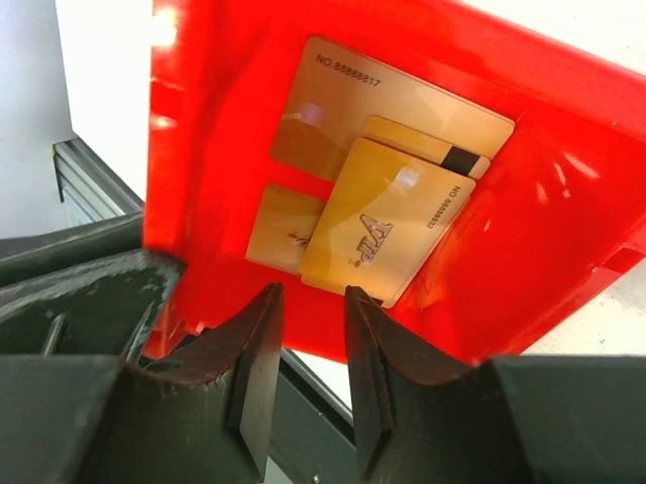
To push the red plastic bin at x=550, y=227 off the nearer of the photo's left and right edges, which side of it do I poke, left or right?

left

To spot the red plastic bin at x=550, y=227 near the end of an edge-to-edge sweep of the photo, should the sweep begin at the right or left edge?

left

